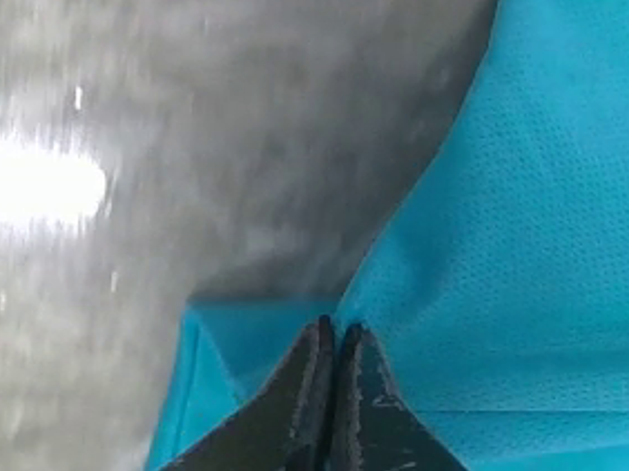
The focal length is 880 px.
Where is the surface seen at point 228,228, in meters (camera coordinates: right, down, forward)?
(-0.018, -0.001, 0.188)

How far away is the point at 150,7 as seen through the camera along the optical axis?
168 mm

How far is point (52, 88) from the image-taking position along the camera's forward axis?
172mm

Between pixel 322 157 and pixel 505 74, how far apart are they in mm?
41

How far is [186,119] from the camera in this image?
177mm

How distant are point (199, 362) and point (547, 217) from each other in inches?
3.24

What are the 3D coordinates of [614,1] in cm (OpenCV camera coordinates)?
(6.2, -4.8, 17.6)

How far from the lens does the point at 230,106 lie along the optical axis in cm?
17.7

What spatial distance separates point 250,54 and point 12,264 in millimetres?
66

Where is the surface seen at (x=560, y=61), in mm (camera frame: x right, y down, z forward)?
(51, -36, 178)

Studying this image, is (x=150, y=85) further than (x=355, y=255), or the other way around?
(x=355, y=255)

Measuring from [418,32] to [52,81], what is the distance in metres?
0.072

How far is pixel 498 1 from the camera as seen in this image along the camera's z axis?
6.88 inches

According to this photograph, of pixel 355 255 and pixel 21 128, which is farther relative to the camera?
pixel 355 255

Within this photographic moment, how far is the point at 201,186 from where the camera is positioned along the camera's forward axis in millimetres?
183

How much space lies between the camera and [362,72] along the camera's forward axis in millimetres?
178

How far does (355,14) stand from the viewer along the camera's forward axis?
173 mm

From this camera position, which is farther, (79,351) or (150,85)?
(79,351)

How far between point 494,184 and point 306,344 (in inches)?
2.65

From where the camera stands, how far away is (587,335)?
0.191 metres

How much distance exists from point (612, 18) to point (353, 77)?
5.5cm
